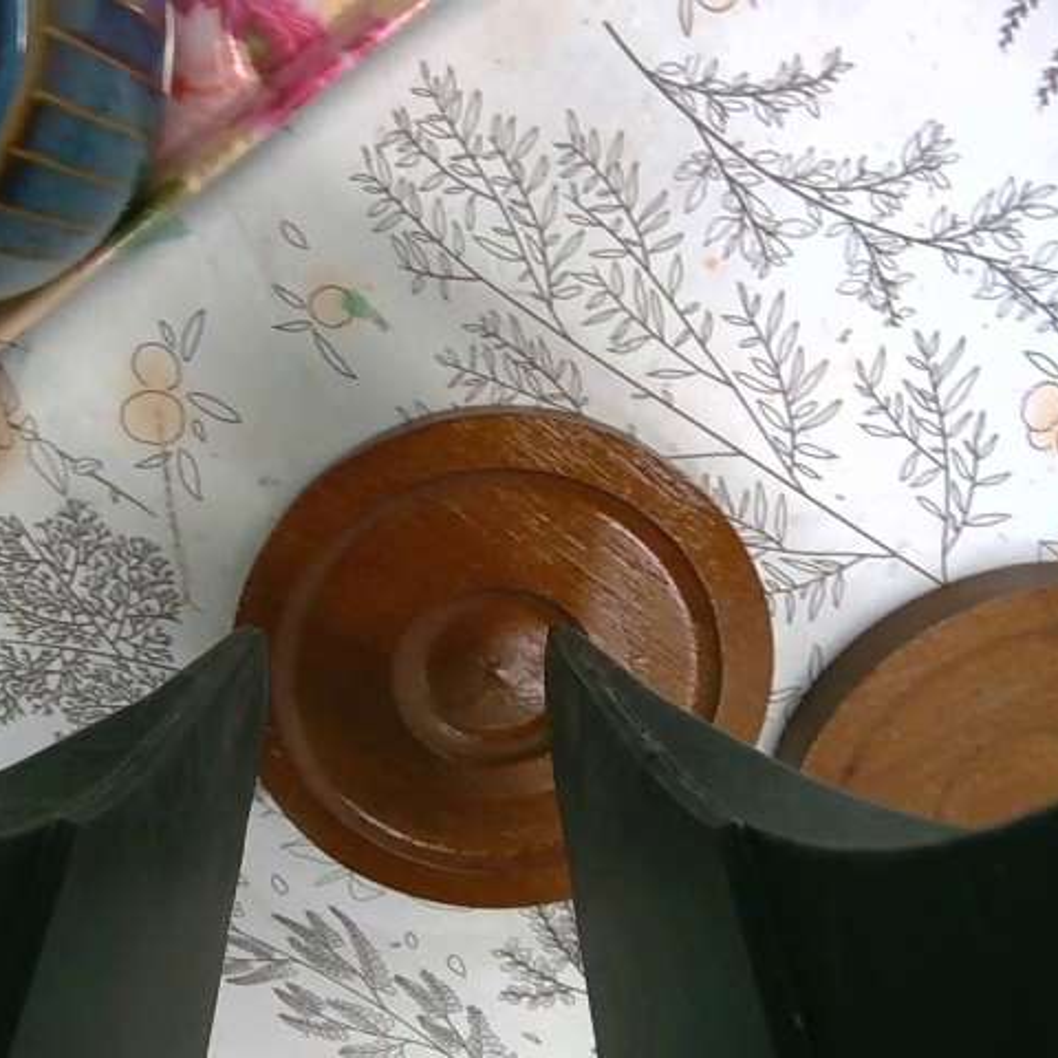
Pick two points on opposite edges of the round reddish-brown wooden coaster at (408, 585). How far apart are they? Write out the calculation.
Physical size: about 10.9 cm
Edge pixels: (289, 815), (686, 483)
Size in pixels = sqrt((686 - 289)^2 + (815 - 483)^2) = 518 px
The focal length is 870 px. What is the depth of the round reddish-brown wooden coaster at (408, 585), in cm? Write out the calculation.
Depth = focal length * physical size / size in pixels = 870 * 10.9 / 518 = 18.3 cm
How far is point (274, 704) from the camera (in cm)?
18.2
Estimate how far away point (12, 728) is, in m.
0.192
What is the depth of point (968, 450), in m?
0.170
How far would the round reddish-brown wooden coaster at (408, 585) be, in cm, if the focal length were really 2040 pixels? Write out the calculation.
Depth = focal length * physical size / size in pixels = 2040 * 10.9 / 518 = 42.9 cm
